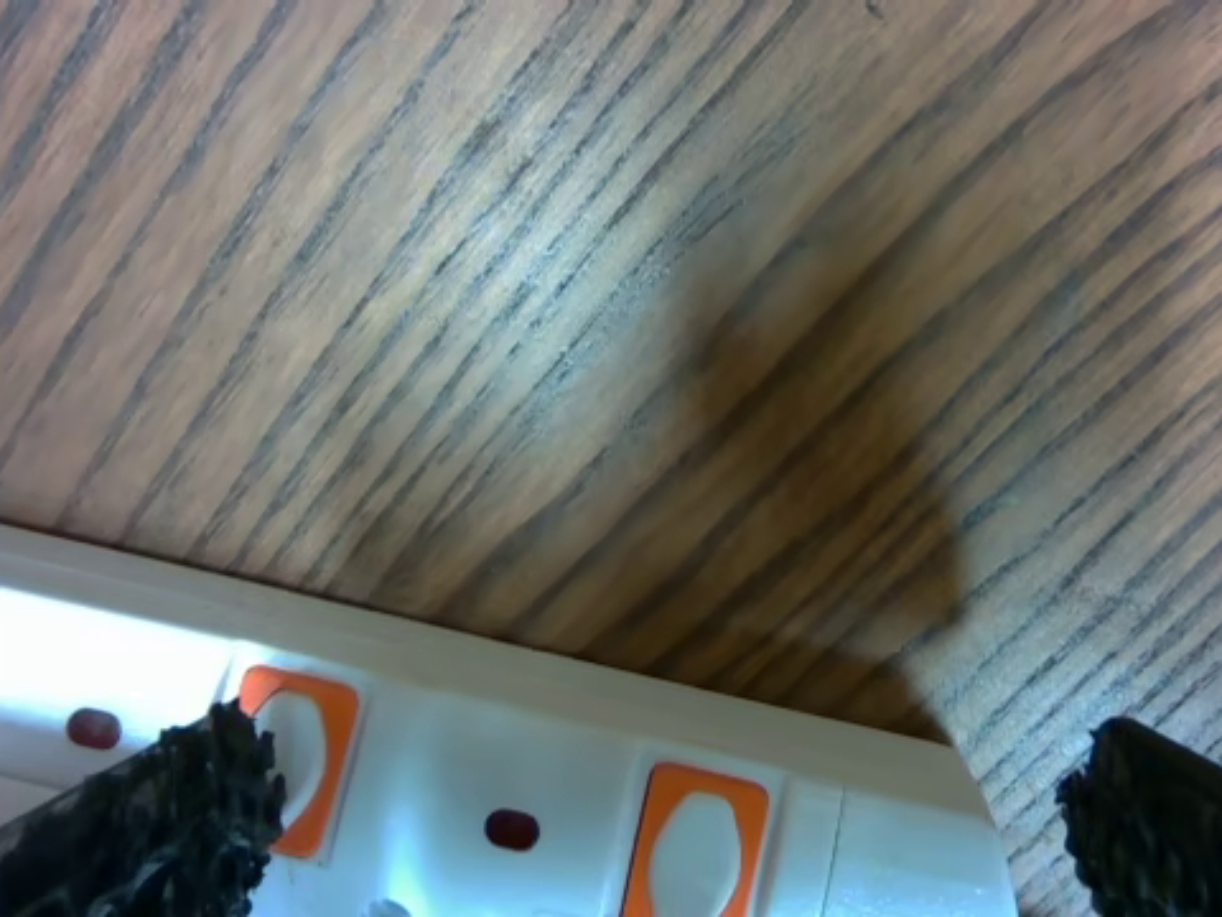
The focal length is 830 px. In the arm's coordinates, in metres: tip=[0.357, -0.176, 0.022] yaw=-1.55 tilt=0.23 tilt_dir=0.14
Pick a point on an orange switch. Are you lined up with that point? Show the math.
Orange switch: at (698, 852)
Going straight down, the gripper lands at: (690, 696)
Gap right in the picture ≈ 0.002 m
Gap up in the picture ≈ -0.015 m
Picture right, in the arm's axes = (cos(yaw), sin(yaw)) = (cos(-1.55), sin(-1.55)) = (0.021, -1.000)
Picture up, in the arm's axes = (-sin(yaw), cos(yaw)) = (1.000, 0.021)
Move = gap right × picture right + gap up × picture up = 0.002 × (0.021, -1.000) + (-0.015) × (1.000, 0.021) = (-0.015, -0.002) m
New position = tip + move = (0.357, -0.176) + (-0.015, -0.002) = (0.342, -0.178) m
Length of the move = √((-0.015)² + (-0.002)²) = 0.015 m
Lined up (within 0.02 m)? 0.015 < 0.02, so yes
